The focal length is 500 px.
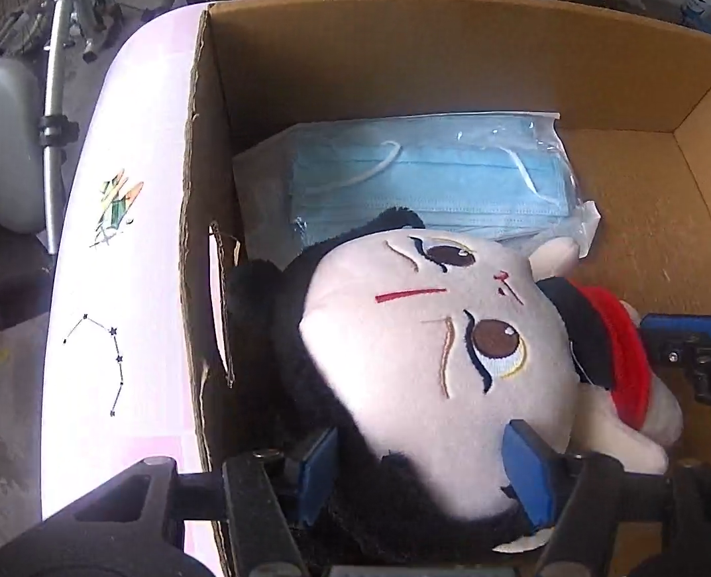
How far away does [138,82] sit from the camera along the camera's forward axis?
36.9cm

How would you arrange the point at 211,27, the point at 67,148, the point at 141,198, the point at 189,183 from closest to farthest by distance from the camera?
the point at 189,183 < the point at 211,27 < the point at 141,198 < the point at 67,148

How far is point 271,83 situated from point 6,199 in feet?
1.579

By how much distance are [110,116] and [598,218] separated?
0.389 m

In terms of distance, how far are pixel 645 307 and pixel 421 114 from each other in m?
0.205

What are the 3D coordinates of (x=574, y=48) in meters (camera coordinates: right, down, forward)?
(0.140, -0.163, 0.278)

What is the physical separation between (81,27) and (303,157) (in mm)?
453

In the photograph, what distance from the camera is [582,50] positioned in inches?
11.00

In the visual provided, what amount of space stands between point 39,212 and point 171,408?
0.433 meters

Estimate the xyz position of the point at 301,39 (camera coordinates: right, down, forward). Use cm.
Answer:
(-3.5, -14.4, 26.1)

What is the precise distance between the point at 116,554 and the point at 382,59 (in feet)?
0.949

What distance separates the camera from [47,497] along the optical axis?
0.839ft

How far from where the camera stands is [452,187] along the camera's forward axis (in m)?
0.307

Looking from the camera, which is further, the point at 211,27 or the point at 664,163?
the point at 664,163

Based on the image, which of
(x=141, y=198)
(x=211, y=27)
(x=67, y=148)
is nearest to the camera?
(x=211, y=27)

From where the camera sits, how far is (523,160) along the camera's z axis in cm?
31.7

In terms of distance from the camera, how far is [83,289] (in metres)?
0.302

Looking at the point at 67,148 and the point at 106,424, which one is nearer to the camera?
the point at 106,424

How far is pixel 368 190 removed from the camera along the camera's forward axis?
304 millimetres

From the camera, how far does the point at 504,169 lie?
12.36 inches

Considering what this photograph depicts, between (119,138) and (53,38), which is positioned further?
(53,38)

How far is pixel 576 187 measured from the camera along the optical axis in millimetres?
316

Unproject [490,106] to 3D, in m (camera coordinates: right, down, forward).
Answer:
(0.093, -0.131, 0.325)
